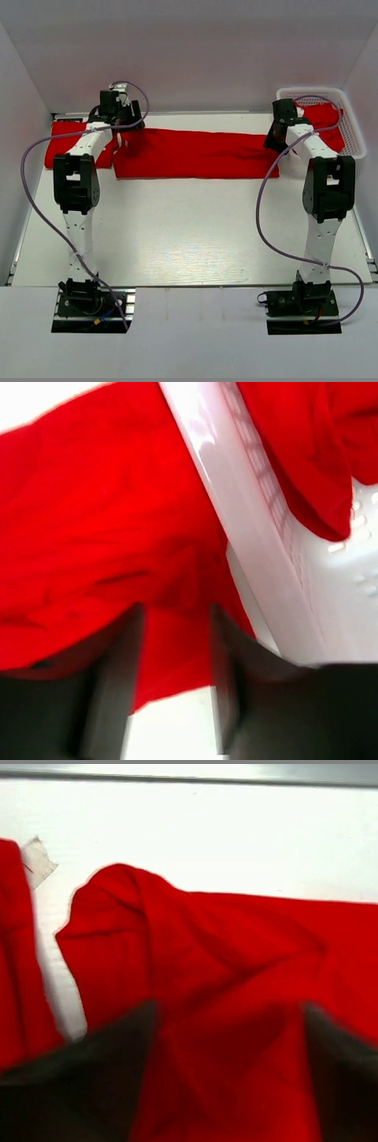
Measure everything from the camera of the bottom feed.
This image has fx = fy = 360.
1. Work out how far the gripper fingertips are from the small white label seen at x=37, y=861.
A: 7.1 cm
B: 14.9 cm
C: 3.3 cm
D: 31.5 cm
B
2. How far should the end effector advance along its axis to be level with the metal rail seen at x=246, y=769?
A: 65.0 cm
B: 17.5 cm
C: 125.6 cm
D: 33.7 cm
B
3. If the jaws kept going straight ahead, would they pass within 1.3 cm of the metal rail seen at x=246, y=769?
A: No
B: Yes
A
